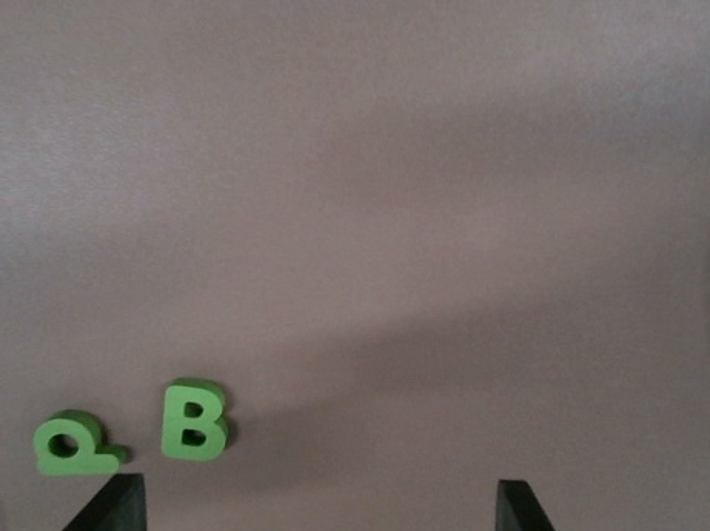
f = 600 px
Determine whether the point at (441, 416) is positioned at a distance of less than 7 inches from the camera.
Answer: no
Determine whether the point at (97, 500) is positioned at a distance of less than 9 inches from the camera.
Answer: yes
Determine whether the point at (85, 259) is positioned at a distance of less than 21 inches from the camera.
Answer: yes
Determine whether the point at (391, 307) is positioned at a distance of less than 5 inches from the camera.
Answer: no
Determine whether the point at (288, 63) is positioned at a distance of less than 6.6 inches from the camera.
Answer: no
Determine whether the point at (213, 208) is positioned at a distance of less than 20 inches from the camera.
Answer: yes
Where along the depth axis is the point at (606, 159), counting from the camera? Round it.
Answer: around 9 inches
